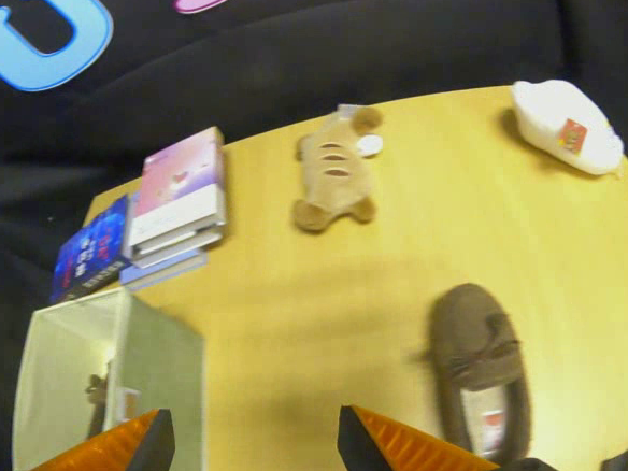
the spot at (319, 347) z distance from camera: 15.7 inches
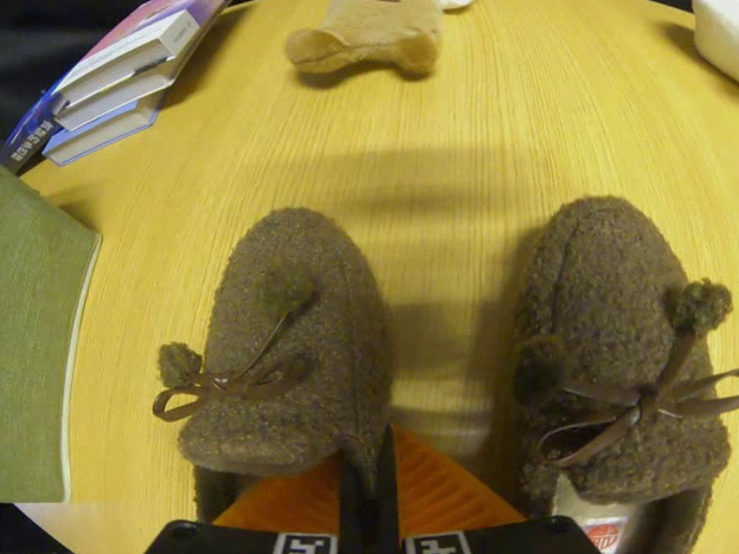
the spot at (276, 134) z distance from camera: 10.2 inches
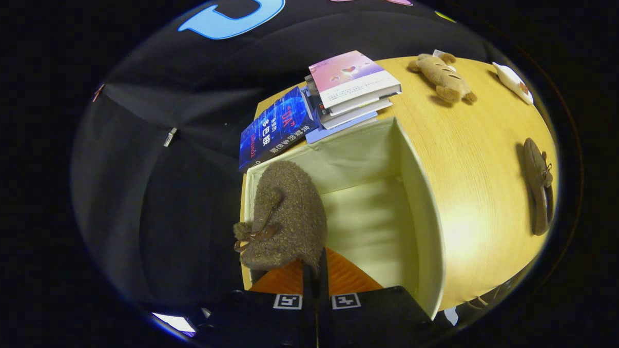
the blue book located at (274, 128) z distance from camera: 15.7 inches
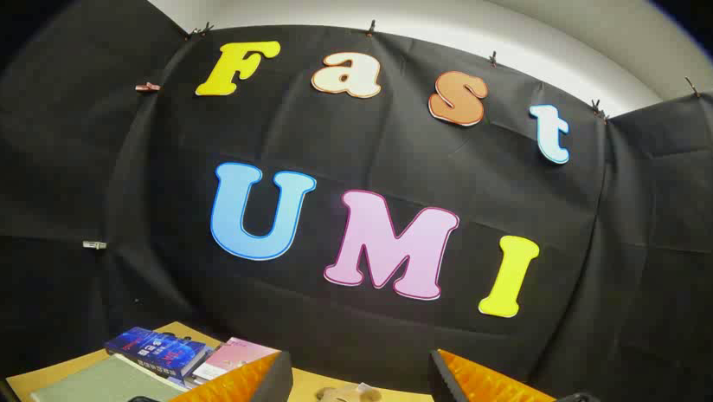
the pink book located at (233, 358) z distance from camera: 21.1 inches
